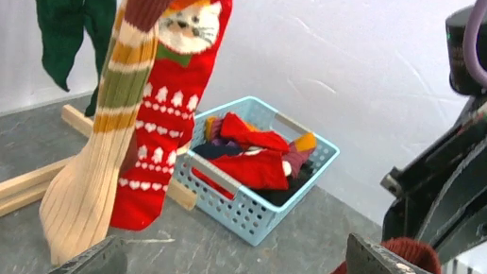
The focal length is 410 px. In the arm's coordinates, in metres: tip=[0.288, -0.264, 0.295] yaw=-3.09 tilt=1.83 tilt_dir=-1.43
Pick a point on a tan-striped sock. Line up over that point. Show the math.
Tan-striped sock: at (76, 205)
Going straight down, the gripper lands: below the image
Offset right in the image: about -0.095 m
Offset up in the image: about 0.164 m
Image right, in the arm's axes = (cos(yaw), sin(yaw)) = (cos(-3.09), sin(-3.09)) = (-0.999, -0.052)
Image up, in the arm's axes = (-sin(yaw), cos(yaw)) = (0.052, -0.999)
Move = offset right * image right + offset up * image up = -0.095 * (-0.999, -0.052) + 0.164 * (0.052, -0.999) = (0.103, -0.159) m
Target = tip + move = (0.288, -0.264) + (0.103, -0.159) = (0.391, -0.423) m
Length of the move = sqrt(0.103^2 + (-0.159)^2) = 0.189 m
Lined up before the move (within 0.02 m)? 0.189 >= 0.02, so no
